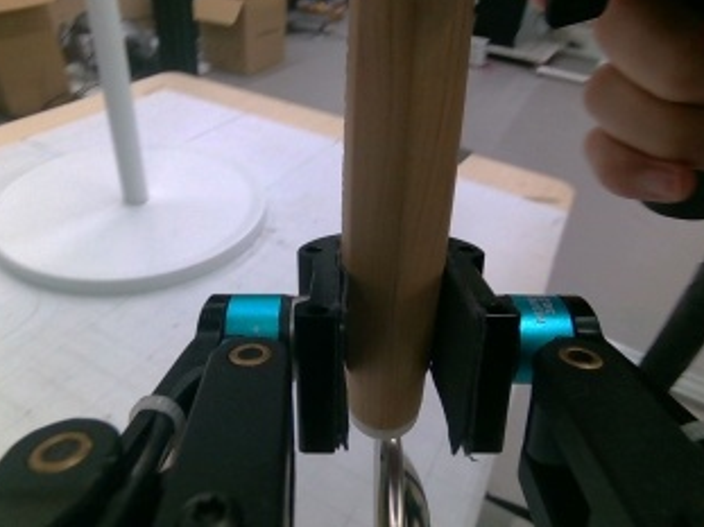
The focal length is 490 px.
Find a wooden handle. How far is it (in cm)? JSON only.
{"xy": [410, 19], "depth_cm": 7.2}
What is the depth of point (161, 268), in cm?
33.1
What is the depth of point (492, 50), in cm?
330.5
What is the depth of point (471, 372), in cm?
7.9
